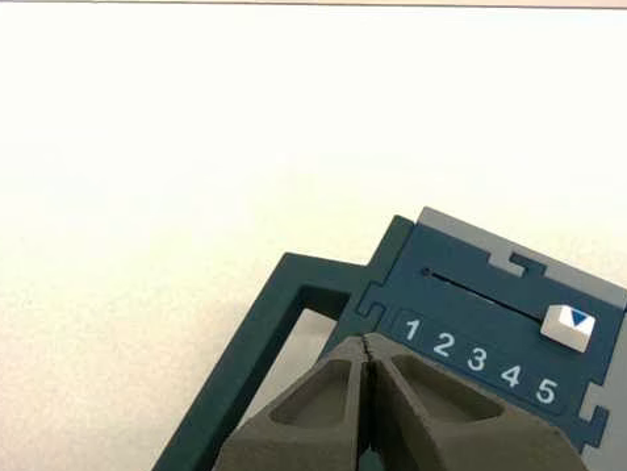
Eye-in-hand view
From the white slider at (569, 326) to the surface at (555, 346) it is 1.4 centimetres.
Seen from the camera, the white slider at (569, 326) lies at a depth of 22.6 centimetres.
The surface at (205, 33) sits 47.3 centimetres from the camera.
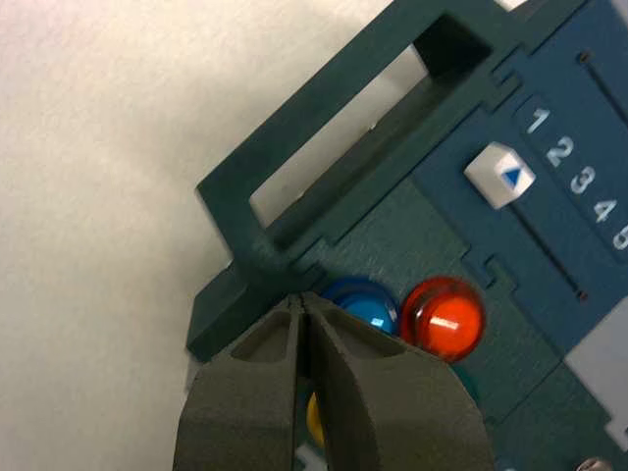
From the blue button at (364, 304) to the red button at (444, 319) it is 2.9 centimetres.
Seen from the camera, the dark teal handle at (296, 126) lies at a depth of 13.4 centimetres.
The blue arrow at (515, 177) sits 14.1 centimetres from the camera.
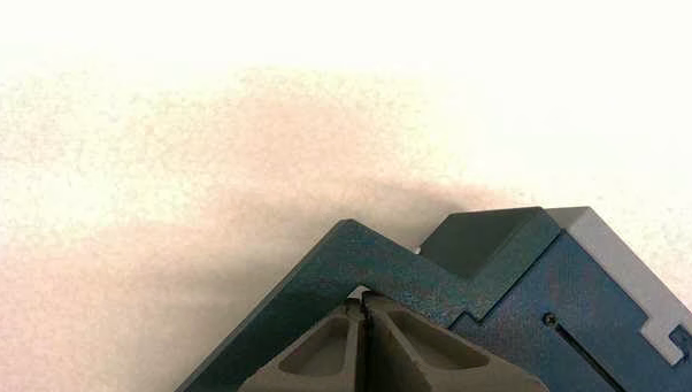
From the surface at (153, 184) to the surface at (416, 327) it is 14.2 centimetres.
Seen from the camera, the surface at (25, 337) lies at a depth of 19.7 centimetres.
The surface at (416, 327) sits 11.0 centimetres from the camera.
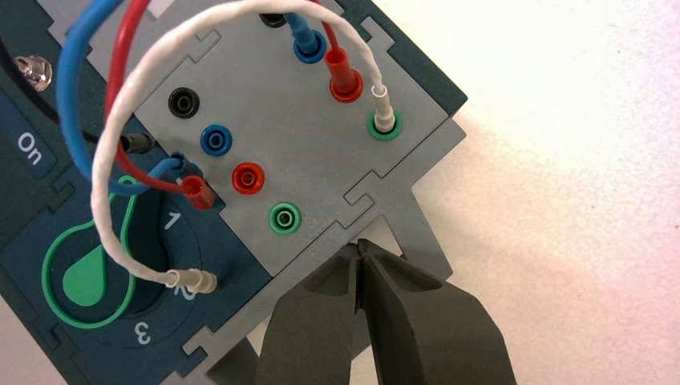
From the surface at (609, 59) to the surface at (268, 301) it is 23.5 centimetres.
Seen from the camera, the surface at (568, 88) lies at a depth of 20.3 centimetres.
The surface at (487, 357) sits 7.0 centimetres from the camera.
